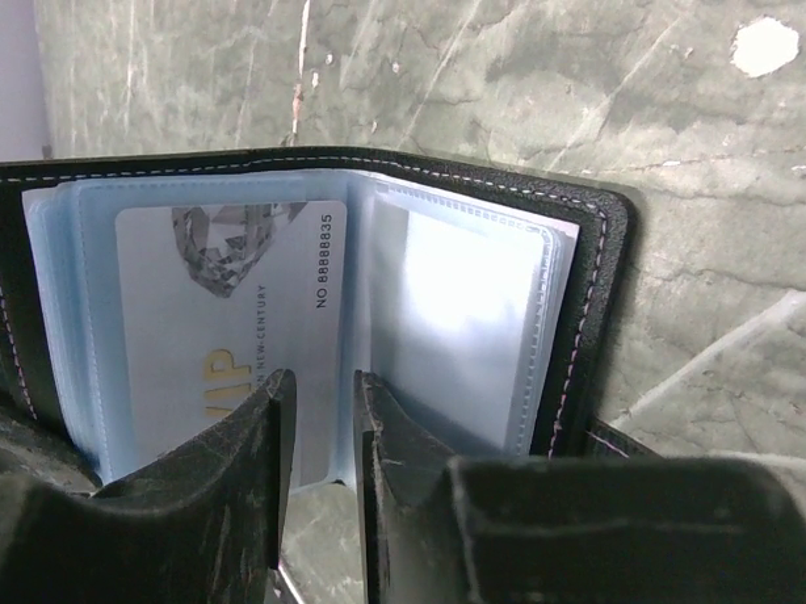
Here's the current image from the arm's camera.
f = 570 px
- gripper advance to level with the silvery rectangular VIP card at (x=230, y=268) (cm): 1.0
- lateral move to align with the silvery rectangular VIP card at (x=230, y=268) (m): left: 0.021
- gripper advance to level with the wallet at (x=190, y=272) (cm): 0.7
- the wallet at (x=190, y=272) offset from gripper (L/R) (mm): left: 29
